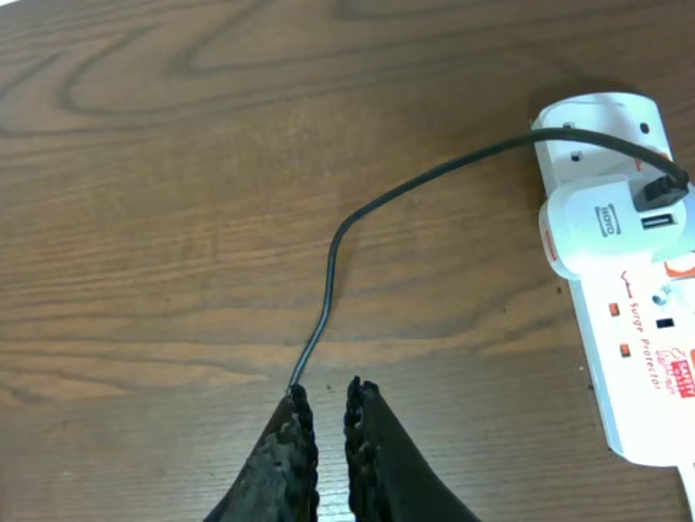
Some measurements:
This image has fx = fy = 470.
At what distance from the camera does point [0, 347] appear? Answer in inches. ~13.8 inches
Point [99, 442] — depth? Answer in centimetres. ~32.7 centimetres
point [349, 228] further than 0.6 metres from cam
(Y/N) N
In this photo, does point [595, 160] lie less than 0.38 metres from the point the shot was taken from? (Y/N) Y
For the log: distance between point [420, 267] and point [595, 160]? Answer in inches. ~4.6 inches
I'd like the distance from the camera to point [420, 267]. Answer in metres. ~0.312 metres
